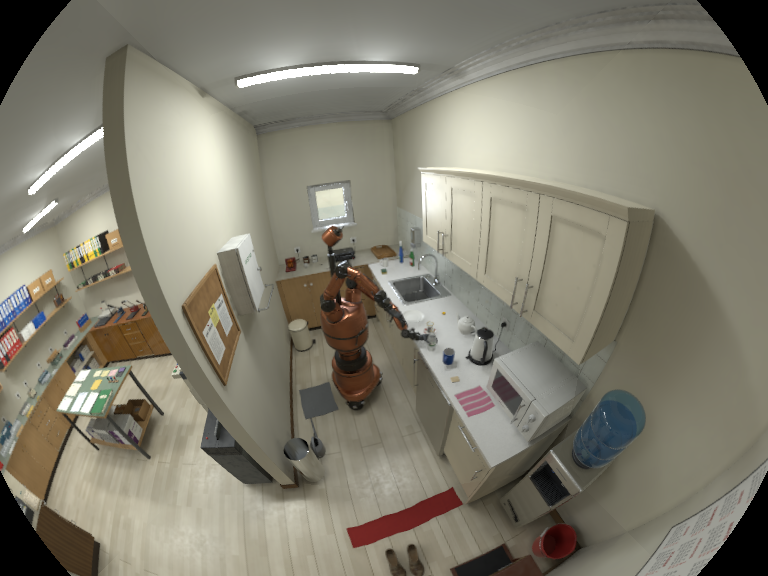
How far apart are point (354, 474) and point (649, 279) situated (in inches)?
92.68

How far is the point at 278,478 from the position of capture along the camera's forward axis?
1493mm

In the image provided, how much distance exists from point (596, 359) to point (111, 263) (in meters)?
5.925

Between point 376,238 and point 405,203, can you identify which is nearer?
point 405,203

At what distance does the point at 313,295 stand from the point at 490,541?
3.298 m

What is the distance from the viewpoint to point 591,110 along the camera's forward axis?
0.672 m

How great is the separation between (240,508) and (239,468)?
0.463 metres

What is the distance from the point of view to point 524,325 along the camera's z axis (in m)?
1.516

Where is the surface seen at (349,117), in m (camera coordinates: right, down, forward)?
(-0.455, -2.250, 2.846)

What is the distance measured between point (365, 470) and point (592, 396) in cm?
179.1

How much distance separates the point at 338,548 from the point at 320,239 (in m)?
3.582

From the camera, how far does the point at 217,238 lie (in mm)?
1367

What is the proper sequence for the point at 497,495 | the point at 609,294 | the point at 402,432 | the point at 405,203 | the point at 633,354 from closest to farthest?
the point at 609,294
the point at 633,354
the point at 497,495
the point at 402,432
the point at 405,203

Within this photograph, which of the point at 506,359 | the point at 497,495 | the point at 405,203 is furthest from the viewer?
the point at 405,203

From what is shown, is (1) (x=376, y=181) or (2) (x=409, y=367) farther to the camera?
(1) (x=376, y=181)

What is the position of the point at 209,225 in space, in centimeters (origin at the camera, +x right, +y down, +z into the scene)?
(-104.1, -37.3, 125.3)

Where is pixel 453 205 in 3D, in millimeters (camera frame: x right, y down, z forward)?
(445, -528, 1542)

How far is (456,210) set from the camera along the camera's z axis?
1522 millimetres

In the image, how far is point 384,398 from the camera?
248.9cm

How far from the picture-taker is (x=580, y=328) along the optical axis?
75.9 cm

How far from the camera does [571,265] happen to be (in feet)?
2.545

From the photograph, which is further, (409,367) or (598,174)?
(409,367)

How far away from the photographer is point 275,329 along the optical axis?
8.460 feet
